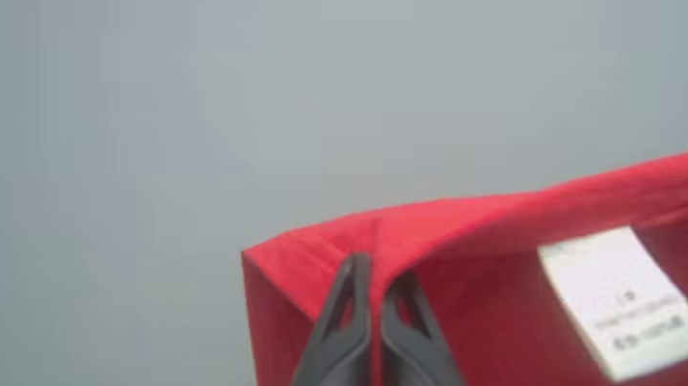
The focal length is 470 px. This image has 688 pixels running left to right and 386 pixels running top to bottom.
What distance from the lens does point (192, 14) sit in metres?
0.424

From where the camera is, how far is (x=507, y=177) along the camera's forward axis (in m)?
0.497

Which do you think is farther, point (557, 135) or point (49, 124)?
point (557, 135)

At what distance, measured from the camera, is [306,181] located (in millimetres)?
473

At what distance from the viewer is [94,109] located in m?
0.430

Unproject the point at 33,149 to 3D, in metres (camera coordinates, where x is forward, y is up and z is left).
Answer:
(0.430, 0.037, 0.271)

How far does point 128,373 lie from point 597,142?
0.560 meters

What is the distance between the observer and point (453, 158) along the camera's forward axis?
0.485m

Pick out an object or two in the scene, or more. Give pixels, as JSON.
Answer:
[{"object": "white care label", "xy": [623, 303]}]

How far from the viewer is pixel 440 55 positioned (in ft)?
1.509

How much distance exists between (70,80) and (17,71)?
40 mm

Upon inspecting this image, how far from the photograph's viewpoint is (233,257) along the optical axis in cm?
48.1

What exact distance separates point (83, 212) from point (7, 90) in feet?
0.382

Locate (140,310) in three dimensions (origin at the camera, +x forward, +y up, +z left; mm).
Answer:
(481, -119, 206)

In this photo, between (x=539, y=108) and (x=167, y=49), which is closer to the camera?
(x=167, y=49)

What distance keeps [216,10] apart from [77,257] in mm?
264

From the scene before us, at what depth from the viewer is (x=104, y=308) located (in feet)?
1.561
